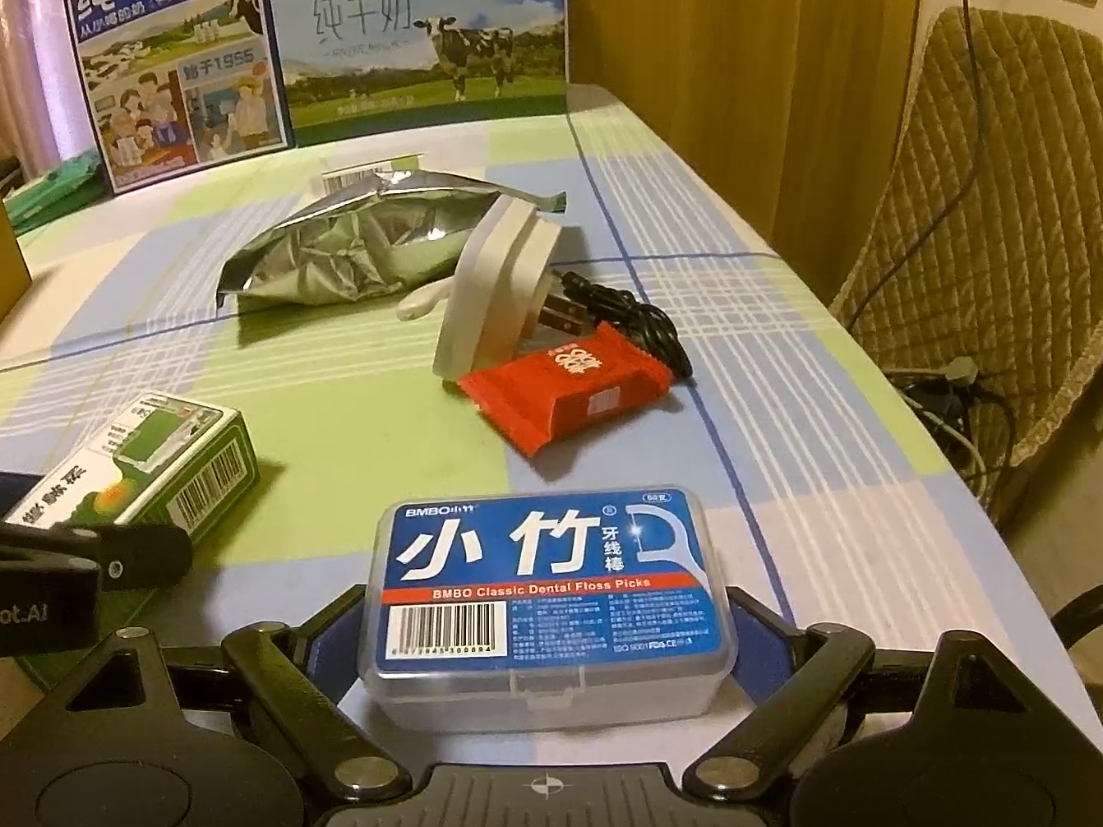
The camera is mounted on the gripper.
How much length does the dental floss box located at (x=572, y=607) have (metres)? 0.075 metres
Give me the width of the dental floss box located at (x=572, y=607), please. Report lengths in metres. 0.053 metres
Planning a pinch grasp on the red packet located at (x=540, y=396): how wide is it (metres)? 0.031 metres
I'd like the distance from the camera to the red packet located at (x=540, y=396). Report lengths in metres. 0.206 metres
